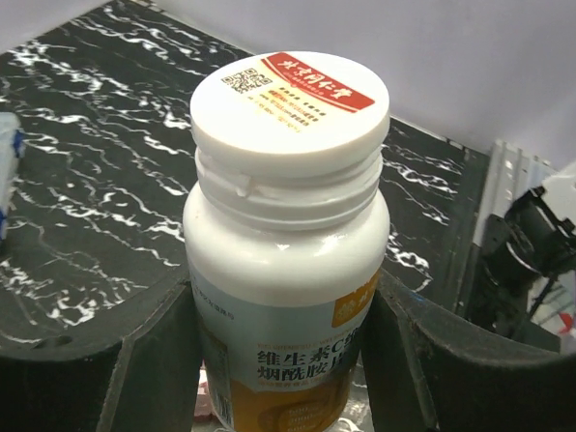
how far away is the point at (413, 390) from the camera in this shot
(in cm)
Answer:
The camera is 8.3 cm from the point at (413, 390).
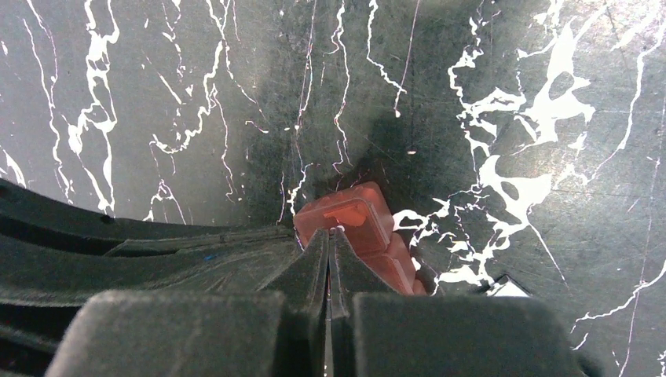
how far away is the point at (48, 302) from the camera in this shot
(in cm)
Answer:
The camera is 8.8 cm from the point at (48, 302).
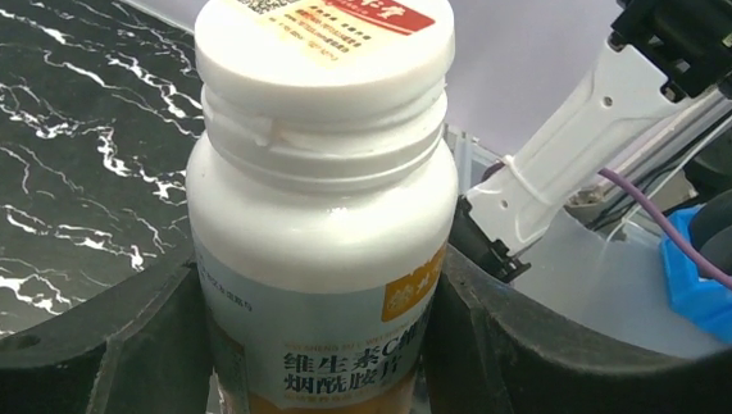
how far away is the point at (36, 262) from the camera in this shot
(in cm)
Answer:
The camera is 43.4 cm from the point at (36, 262).
